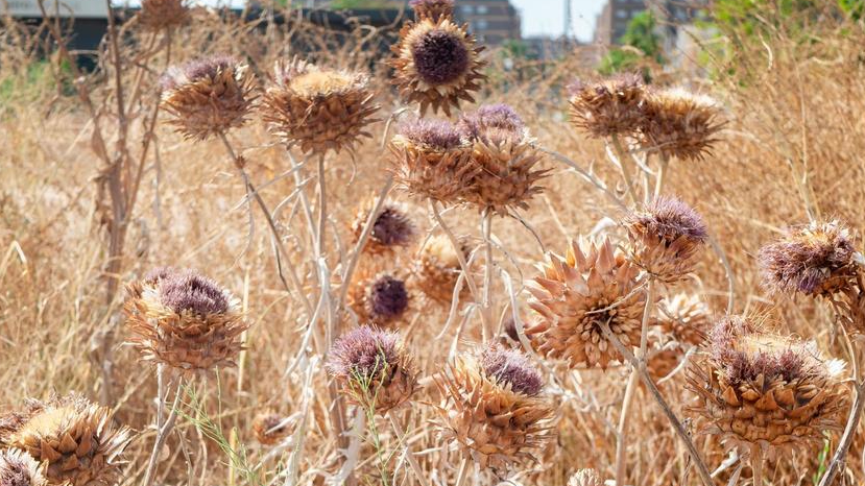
The dried thistle seed head at pixel x=765, y=389 sits 83 cm from the camera.
Straight-line distance, the surface at x=582, y=321 to the dried thistle seed head at pixel x=765, y=389: 10 cm.
The depth of the surface at x=582, y=321 is 87 cm.
Of the surface at x=567, y=319 and the surface at x=188, y=94, the more remote from the camera is the surface at x=188, y=94.
The 3D distance between the surface at x=188, y=94 and the surface at x=734, y=408 comes to 43 cm.
The distance from the camera to the surface at x=734, y=408 comes out to 83 cm.
